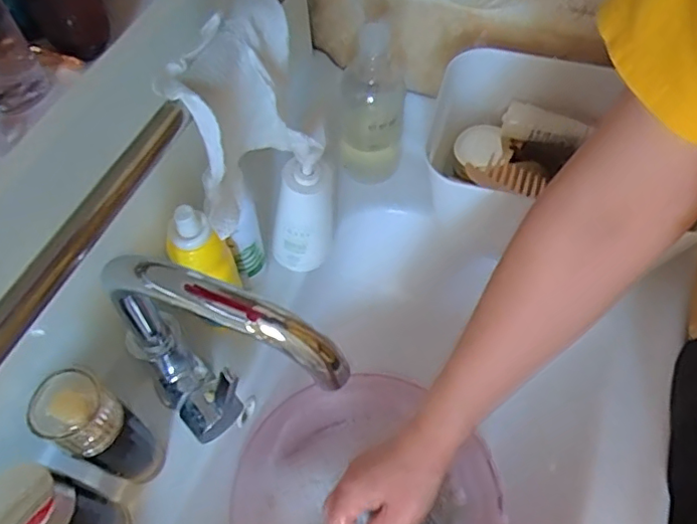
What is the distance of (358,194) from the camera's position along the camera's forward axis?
650 millimetres

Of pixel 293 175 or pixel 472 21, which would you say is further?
pixel 472 21

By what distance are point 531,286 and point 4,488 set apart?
35.2cm

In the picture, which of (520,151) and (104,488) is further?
(520,151)

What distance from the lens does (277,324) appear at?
32.6 cm

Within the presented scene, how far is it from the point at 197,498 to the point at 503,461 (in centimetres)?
27.8

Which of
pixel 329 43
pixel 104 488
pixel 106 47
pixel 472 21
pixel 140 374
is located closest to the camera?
pixel 106 47

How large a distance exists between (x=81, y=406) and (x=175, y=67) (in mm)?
222

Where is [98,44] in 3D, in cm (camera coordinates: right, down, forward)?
(-10.8, -9.4, 24.3)

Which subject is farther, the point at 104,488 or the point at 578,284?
the point at 104,488

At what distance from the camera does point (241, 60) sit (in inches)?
14.59

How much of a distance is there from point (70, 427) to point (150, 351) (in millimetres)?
81

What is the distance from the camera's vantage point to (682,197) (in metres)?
0.322

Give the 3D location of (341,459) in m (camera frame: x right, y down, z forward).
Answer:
(-0.007, 0.200, 0.596)

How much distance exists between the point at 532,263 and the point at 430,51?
14.23 inches

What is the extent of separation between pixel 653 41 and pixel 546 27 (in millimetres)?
324

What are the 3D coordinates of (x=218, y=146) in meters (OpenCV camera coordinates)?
(-0.080, -0.072, 0.353)

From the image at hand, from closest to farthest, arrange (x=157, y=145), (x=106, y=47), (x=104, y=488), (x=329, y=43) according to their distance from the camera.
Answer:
(x=106, y=47)
(x=157, y=145)
(x=104, y=488)
(x=329, y=43)

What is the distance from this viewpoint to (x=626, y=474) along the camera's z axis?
1.636 ft

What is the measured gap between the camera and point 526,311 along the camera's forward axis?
1.310ft

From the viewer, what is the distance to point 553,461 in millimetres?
529

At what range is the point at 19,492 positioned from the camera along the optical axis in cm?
34.9

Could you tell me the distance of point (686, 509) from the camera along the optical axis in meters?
0.450
